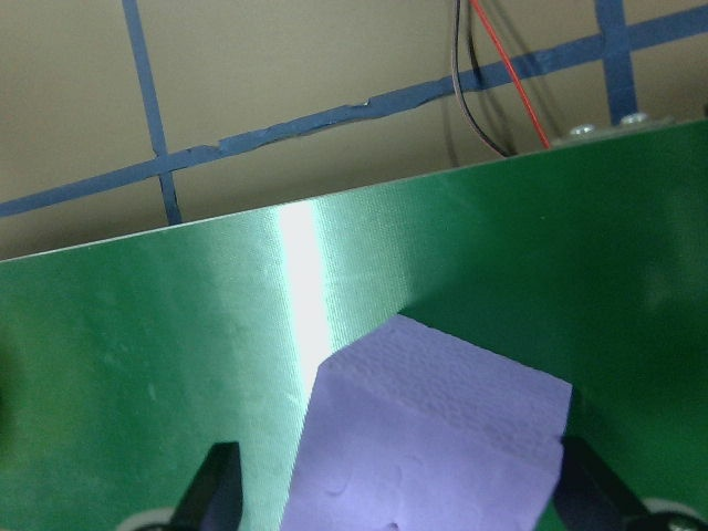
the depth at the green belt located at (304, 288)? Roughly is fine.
0.19 meters
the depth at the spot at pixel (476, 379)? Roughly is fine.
0.15 meters
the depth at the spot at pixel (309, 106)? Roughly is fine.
0.26 meters
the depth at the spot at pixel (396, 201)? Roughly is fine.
0.17 meters
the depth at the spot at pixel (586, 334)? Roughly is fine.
0.16 meters
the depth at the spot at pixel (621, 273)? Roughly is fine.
0.15 meters
